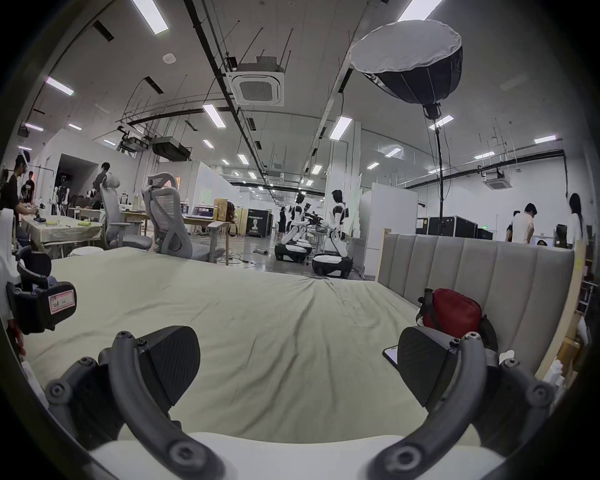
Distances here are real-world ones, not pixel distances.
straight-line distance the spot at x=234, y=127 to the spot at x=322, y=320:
6.99 metres.
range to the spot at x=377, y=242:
2.96 metres.
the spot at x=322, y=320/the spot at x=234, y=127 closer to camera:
The spot at x=322, y=320.
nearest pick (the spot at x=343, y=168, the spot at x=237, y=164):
The spot at x=343, y=168.
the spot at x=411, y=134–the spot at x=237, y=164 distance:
7.30 metres.
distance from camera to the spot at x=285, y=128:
6.03 metres.
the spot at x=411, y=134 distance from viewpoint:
4.97 metres.
